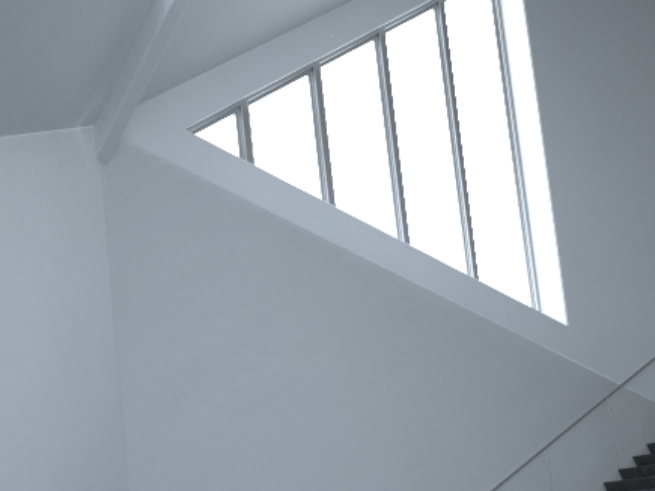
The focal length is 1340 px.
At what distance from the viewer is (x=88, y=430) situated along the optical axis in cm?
1374

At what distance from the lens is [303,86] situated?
60.4 feet

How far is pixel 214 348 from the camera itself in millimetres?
15811

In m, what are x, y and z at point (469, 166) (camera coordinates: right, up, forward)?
(2.13, 1.19, 20.07)

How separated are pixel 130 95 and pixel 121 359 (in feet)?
9.59

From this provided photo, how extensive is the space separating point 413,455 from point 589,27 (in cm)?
822

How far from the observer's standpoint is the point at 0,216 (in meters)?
12.3

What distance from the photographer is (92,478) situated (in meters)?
13.7

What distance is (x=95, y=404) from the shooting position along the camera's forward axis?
46.2 ft

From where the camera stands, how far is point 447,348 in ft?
59.5

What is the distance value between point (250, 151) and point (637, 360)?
725 centimetres

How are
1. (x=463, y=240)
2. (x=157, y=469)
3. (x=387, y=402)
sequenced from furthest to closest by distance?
(x=463, y=240) > (x=387, y=402) > (x=157, y=469)

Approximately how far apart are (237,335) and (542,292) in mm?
5997

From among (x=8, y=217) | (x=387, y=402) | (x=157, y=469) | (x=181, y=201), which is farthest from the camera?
(x=387, y=402)

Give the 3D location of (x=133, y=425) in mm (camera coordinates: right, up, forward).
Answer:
(-2163, -2010, 14922)

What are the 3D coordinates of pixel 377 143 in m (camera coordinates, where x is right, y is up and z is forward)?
(0.71, 1.44, 19.01)

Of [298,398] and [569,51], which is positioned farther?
[569,51]

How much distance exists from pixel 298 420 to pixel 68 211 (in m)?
4.08

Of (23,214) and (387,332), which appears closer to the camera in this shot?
(23,214)

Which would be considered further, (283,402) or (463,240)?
(463,240)

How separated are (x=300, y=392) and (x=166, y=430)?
6.52ft

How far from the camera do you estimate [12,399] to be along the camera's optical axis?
39.2 ft

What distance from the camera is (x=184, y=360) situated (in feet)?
50.9
